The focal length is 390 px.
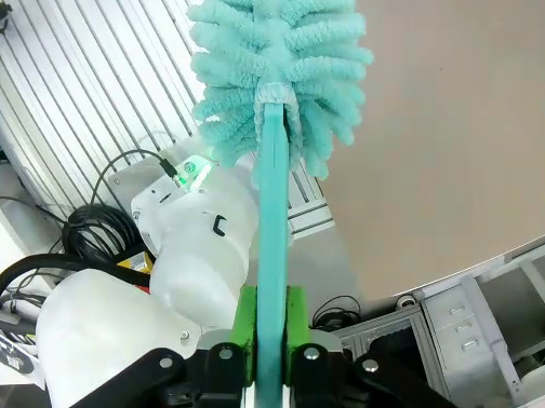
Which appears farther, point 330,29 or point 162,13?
point 162,13

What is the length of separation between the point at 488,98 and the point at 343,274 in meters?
1.197

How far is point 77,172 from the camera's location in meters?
0.616

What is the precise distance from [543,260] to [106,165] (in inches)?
73.80

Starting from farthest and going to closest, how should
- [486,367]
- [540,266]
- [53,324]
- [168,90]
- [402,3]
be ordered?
[540,266], [486,367], [168,90], [402,3], [53,324]

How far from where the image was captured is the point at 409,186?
1.502ft

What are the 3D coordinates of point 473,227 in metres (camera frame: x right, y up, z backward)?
(0.274, -0.033, -0.484)

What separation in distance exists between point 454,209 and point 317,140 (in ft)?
1.329

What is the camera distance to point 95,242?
67.1 cm

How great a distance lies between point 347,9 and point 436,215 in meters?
0.405

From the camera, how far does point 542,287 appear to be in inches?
52.52

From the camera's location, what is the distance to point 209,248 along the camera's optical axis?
43.2 centimetres

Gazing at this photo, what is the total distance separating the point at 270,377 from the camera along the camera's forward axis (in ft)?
0.377

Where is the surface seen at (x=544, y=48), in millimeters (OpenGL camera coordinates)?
(331, 183, -362)

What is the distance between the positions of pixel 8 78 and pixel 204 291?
50.5 centimetres

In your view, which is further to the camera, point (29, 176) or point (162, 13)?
point (29, 176)

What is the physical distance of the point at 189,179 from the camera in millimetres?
554

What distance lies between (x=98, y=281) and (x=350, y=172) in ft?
0.983

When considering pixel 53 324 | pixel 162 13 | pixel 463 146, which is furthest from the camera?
pixel 162 13

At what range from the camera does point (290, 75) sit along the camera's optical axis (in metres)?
0.120

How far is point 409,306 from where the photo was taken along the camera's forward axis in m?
1.574

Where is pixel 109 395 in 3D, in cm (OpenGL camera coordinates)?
(-4.1, -5.0, -8.5)

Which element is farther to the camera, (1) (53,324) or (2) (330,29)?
(1) (53,324)
